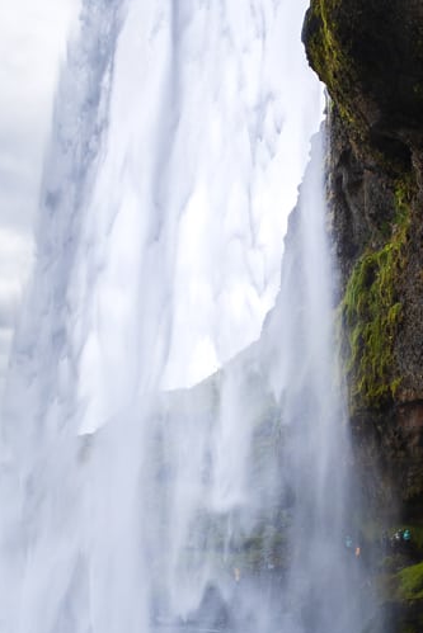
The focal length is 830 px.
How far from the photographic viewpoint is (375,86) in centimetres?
3516

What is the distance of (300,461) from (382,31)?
4132 cm

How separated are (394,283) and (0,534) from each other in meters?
23.3

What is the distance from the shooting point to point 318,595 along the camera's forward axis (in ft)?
176

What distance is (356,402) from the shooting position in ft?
154

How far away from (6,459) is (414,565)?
899 inches

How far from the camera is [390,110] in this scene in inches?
1412

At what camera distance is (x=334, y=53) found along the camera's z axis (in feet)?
117

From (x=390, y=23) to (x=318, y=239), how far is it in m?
30.6

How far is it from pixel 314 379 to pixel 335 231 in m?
11.8

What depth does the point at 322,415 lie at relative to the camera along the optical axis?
57.7m

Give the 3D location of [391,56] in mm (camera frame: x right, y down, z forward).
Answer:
(7181, -10393, 33820)

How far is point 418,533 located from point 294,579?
42.5 feet

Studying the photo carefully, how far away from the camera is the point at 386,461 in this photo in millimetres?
46422

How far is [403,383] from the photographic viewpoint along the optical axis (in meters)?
41.8

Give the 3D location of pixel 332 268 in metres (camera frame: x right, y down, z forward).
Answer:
(8.33, -3.32, 58.26)

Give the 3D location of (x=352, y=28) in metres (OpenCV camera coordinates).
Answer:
(5.54, -11.37, 33.36)

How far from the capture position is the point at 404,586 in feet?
142
